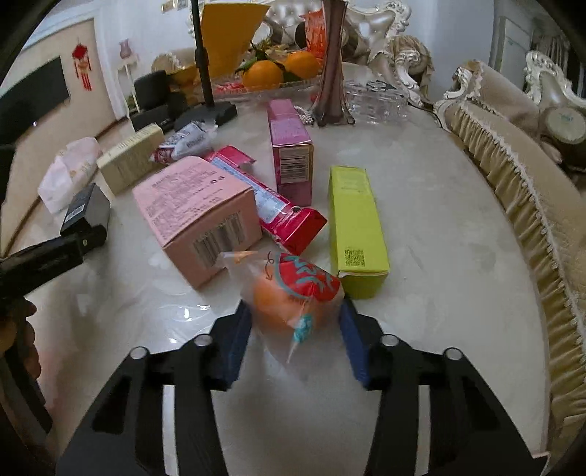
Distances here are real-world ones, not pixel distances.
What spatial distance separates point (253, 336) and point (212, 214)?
72 mm

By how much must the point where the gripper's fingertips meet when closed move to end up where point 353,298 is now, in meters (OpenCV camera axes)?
(0.033, -0.001, 0.001)

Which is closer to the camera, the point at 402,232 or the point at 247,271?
the point at 247,271

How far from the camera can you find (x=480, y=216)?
0.174 meters

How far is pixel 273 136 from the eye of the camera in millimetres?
151

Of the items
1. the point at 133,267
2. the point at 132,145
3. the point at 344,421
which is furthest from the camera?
the point at 132,145

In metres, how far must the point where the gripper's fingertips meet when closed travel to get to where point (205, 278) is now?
0.062

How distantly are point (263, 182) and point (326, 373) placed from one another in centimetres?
17.0

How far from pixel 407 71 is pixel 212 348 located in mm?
1305

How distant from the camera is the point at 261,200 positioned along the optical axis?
0.511ft

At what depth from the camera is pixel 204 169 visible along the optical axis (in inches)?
5.69

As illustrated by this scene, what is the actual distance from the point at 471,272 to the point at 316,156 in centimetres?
19.3

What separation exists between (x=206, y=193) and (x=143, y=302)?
0.091m

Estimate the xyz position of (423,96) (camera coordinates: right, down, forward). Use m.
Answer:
(0.705, -0.807, 0.911)

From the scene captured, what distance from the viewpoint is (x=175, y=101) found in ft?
1.158

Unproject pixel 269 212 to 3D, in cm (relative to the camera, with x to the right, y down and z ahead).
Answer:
(-1.8, -1.9, 15.0)

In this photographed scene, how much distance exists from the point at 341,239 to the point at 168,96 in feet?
1.556

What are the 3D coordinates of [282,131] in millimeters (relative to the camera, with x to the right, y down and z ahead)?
(-11, -83, 156)

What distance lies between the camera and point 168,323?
0.120 meters

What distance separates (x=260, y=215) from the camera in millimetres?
151

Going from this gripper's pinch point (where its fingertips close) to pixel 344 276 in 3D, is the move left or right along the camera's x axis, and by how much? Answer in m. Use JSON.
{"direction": "right", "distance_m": 0.023}

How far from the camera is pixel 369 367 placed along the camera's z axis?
0.067 metres

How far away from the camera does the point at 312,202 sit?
186 millimetres

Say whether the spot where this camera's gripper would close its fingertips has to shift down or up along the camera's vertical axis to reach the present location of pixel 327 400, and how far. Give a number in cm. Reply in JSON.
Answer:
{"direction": "down", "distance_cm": 4.6}

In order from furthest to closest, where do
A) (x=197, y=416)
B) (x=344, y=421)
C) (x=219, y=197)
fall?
(x=219, y=197) → (x=344, y=421) → (x=197, y=416)

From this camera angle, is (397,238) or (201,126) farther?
(201,126)

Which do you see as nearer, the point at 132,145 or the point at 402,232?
the point at 402,232
